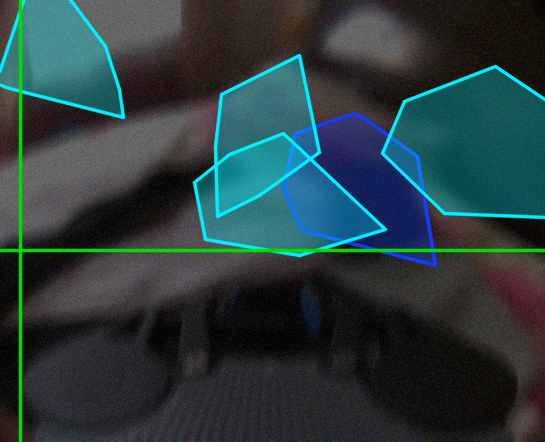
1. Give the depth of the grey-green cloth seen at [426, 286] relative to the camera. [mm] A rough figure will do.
209 millimeters.
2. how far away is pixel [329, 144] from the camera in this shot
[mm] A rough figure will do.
464 millimeters.
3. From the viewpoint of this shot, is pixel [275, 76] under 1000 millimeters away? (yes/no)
Yes.
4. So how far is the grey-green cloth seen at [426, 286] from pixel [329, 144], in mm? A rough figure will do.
339 millimeters.
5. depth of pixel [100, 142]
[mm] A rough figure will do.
695 millimeters.
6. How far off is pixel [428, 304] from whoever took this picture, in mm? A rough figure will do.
193 millimeters.
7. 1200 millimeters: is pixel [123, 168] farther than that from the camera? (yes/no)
No.
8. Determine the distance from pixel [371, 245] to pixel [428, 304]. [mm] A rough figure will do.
117 millimeters.
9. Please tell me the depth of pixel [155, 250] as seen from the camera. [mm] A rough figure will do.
324 millimeters.
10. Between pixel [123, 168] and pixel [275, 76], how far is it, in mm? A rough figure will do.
531 millimeters.
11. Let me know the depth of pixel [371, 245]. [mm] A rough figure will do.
297 millimeters.
